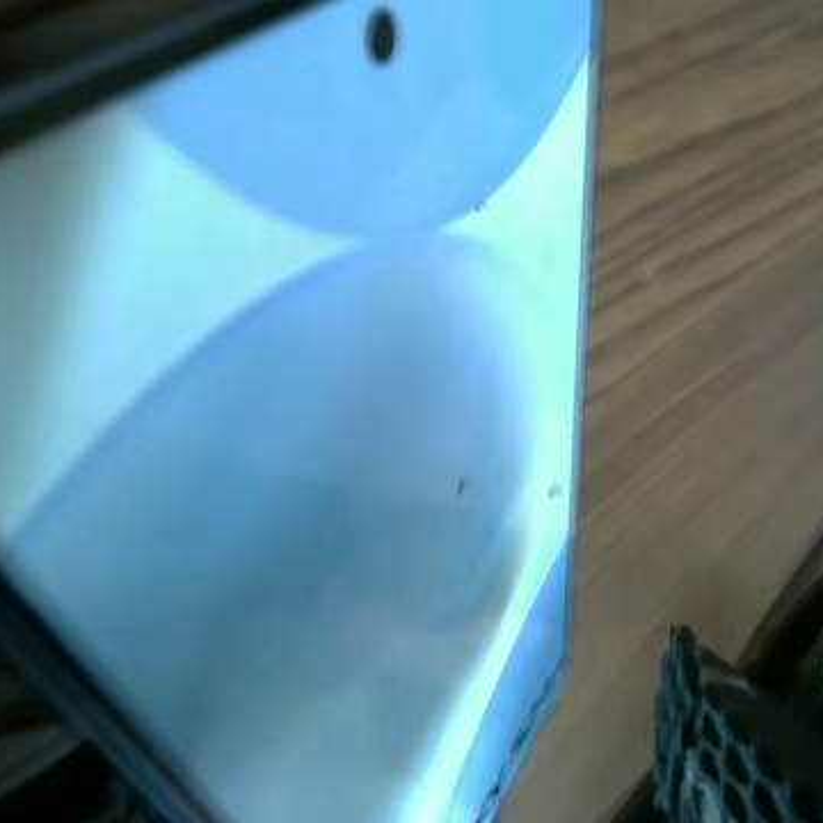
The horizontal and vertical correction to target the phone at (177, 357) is 2 cm left and 5 cm up.
